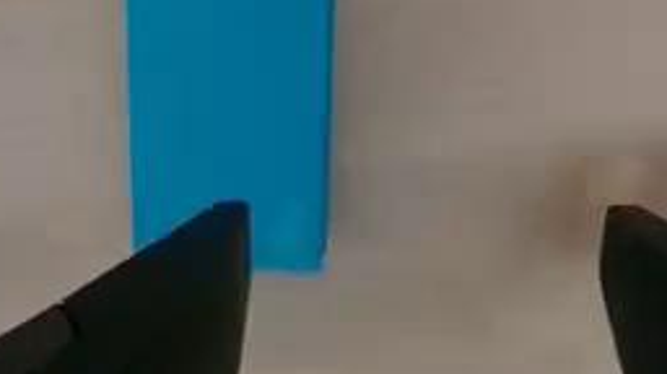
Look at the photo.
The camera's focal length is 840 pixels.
Point (29, 92) closer than point (193, 128)? Return a boolean. -> False
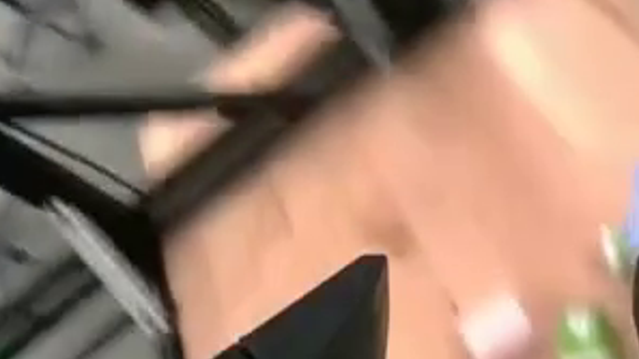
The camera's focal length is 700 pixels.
Point (274, 65) closer than point (93, 78)? Return a boolean. -> True
